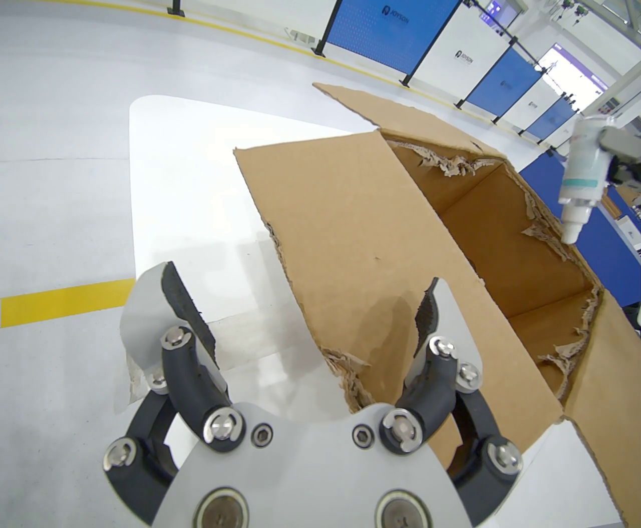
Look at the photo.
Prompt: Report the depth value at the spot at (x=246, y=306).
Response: 24.8 cm

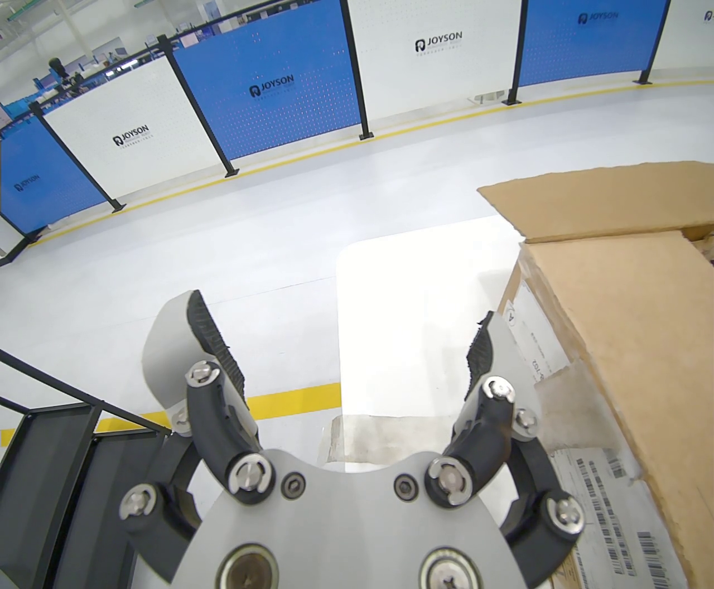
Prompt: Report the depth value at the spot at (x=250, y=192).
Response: 234.4 cm

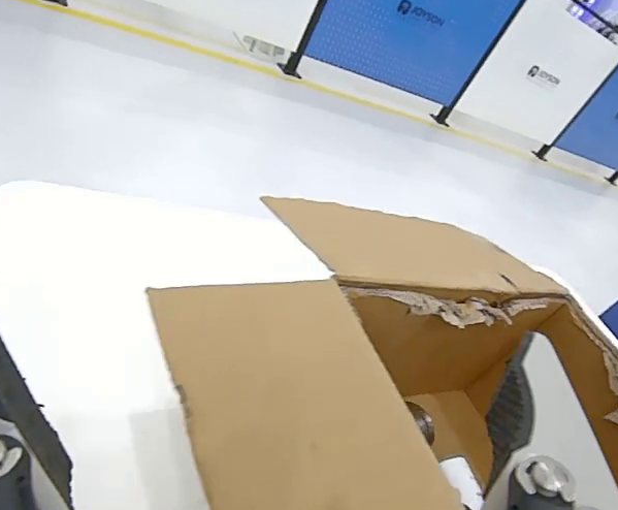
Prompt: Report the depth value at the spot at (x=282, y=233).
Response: 63.9 cm

